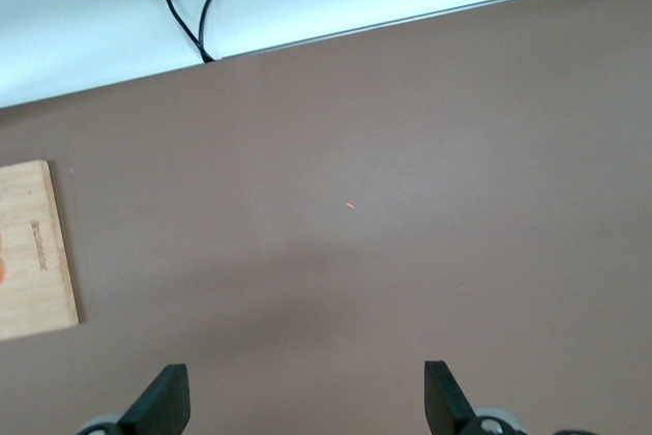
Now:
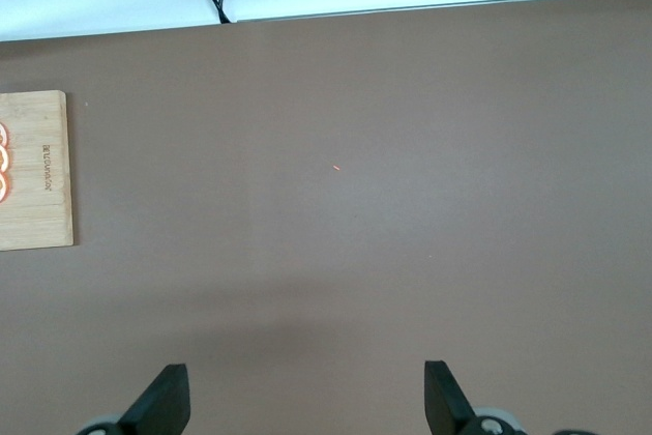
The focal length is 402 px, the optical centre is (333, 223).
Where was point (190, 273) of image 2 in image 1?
[209, 339]
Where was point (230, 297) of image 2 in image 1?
[255, 359]
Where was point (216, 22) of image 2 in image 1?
[199, 62]
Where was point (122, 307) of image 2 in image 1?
[141, 383]
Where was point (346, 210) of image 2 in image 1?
[367, 250]
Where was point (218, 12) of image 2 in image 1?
[200, 51]
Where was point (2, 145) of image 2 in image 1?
out of view
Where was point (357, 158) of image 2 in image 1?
[372, 192]
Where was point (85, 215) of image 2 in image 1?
[87, 291]
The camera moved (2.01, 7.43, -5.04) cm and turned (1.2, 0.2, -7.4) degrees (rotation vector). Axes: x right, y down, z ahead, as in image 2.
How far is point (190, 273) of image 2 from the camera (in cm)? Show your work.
Match in image 1: (209, 339)
Lens distortion: small
Corrected for the turn = (209, 339) rotated by (-1.2, -0.2, 7.4) degrees = (192, 331)
Parallax in y = 331 - 273 = 58 px
Pixels from centre = 331 - 223 = 108 px
Depth = (focal length · move down - pixels from centre · move ahead) / parallax = (402 · 7.43 - 108 · (-5.04)) / 58 = (2986.86 - (-544.32)) / 58 = 3531.18 / 58 = 60.9 cm
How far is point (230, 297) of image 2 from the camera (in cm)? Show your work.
Match in image 1: (255, 359)
Lens distortion: small
Corrected for the turn = (255, 359) rotated by (-1.2, -0.2, 7.4) degrees = (235, 357)
Parallax in y = 357 - 297 = 60 px
Pixels from centre = 357 - 223 = 134 px
Depth = (focal length · move down - pixels from centre · move ahead) / parallax = (402 · 7.43 - 134 · (-5.04)) / 60 = (2986.86 - (-675.36)) / 60 = 3662.22 / 60 = 61.0 cm
